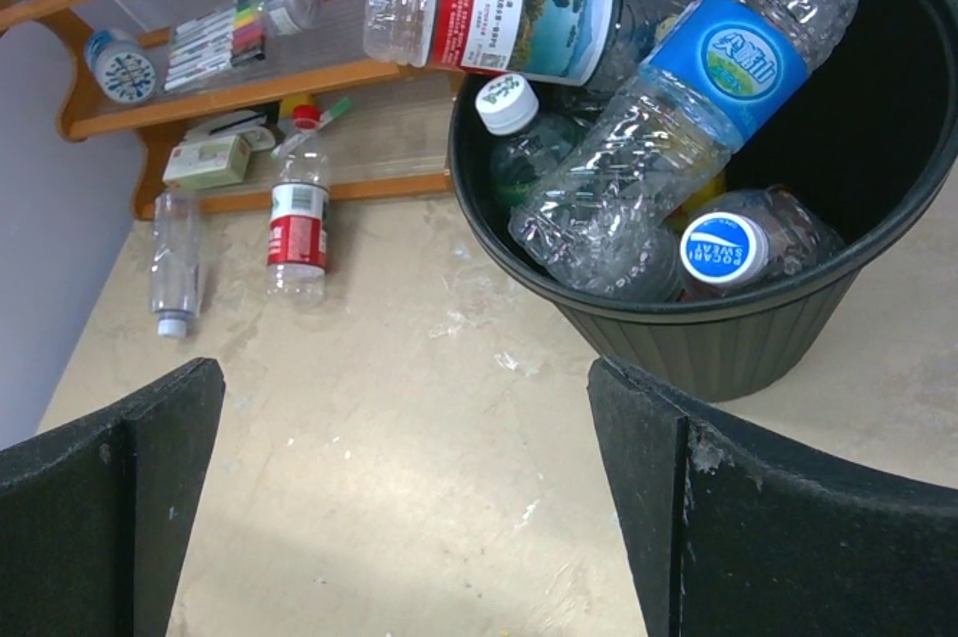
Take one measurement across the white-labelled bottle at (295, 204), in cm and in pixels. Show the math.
Physical span ≈ 6.0 cm
Opposite edges: (271, 204), (327, 206)
Span in pixels = √((327 − 271)² + (206 − 204)²) = 56 px
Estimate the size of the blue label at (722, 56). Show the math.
Physical span ≈ 5.8 cm
Opposite edges: (680, 22), (781, 104)
Span in pixels = √((781 − 680)² + (104 − 22)²) = 130 px
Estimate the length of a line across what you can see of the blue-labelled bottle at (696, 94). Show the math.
Physical span ≈ 5.8 cm
Opposite edges: (653, 53), (746, 141)
Span in pixels = √((746 − 653)² + (141 − 53)²) = 128 px
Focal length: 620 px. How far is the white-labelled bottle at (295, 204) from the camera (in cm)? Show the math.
Depth = focal length × physical span ÷ span in pixels = 620 × 6.0 ÷ 56 = 66.4 cm
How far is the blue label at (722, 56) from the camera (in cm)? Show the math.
Depth = focal length × physical span ÷ span in pixels = 620 × 5.8 ÷ 130 = 27.7 cm
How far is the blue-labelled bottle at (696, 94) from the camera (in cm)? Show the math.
Depth = focal length × physical span ÷ span in pixels = 620 × 5.8 ÷ 128 = 28.1 cm
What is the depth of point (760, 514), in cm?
7.7
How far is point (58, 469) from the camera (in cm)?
8.2
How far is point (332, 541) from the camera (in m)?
0.584
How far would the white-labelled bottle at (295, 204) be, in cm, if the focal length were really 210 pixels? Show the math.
Depth = focal length × physical span ÷ span in pixels = 210 × 6.0 ÷ 56 = 22.5 cm
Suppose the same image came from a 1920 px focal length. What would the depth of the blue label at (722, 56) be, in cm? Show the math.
Depth = focal length × physical span ÷ span in pixels = 1920 × 5.8 ÷ 130 = 85.7 cm
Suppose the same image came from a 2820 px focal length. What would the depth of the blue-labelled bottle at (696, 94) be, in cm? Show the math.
Depth = focal length × physical span ÷ span in pixels = 2820 × 5.8 ÷ 128 = 127.8 cm
